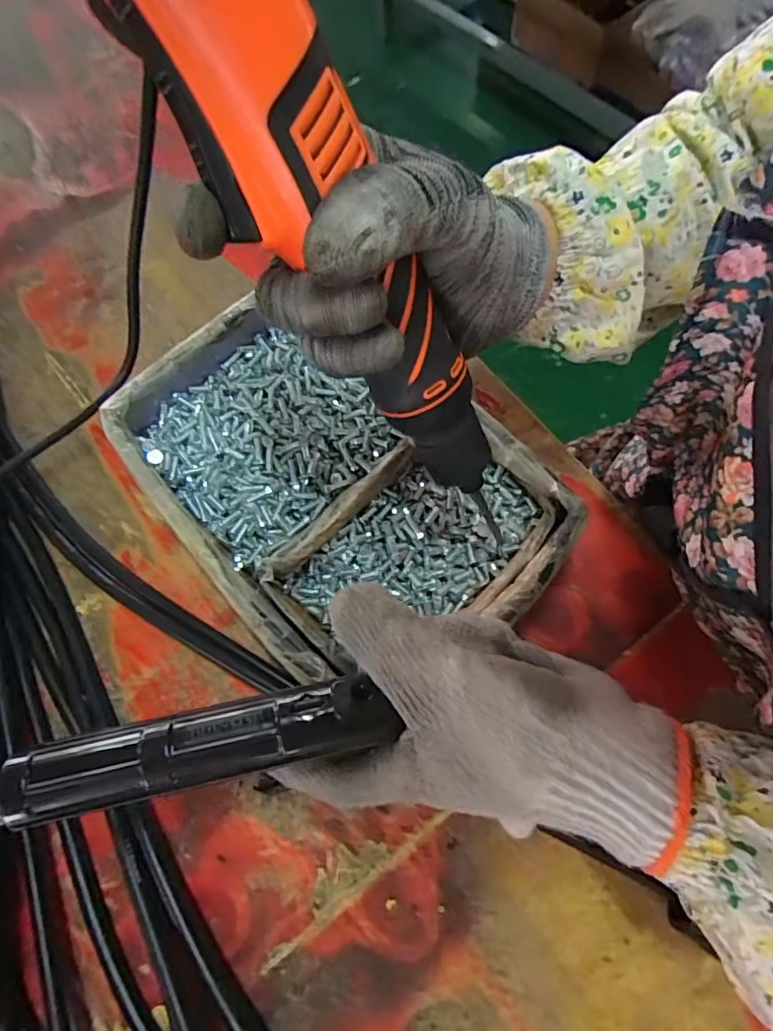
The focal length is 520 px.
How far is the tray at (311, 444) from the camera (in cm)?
32.5
